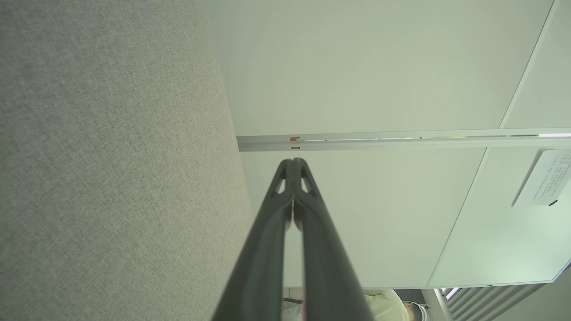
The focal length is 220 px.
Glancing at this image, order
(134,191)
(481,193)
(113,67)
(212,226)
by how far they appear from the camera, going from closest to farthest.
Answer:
(113,67) < (134,191) < (212,226) < (481,193)

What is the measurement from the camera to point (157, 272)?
0.215 meters

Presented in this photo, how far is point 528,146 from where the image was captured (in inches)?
28.74

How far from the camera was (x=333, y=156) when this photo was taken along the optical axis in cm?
81.9

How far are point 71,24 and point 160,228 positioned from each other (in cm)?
18.3

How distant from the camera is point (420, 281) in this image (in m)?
1.120

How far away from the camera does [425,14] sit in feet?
1.923

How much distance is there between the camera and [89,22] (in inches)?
5.72

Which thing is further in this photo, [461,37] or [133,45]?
[461,37]

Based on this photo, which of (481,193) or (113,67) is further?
(481,193)

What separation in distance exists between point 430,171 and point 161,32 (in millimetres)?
925

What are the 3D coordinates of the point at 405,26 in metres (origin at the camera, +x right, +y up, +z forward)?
(0.343, 0.364, 0.605)

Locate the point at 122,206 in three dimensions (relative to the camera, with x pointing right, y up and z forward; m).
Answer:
(-0.134, -0.044, 0.175)

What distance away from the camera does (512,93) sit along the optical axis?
2.170 feet

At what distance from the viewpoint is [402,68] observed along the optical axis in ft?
2.175

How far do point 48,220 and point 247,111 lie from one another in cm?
68.6

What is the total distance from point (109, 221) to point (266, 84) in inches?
24.97

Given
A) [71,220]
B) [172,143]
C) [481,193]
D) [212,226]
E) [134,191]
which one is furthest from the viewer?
[481,193]

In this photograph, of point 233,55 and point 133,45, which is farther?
point 233,55

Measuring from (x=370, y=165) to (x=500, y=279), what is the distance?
3.426 feet

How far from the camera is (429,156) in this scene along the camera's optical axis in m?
0.789

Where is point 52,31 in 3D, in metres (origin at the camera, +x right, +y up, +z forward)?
(-0.141, 0.074, 0.123)

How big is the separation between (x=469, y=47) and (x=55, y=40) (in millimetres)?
874
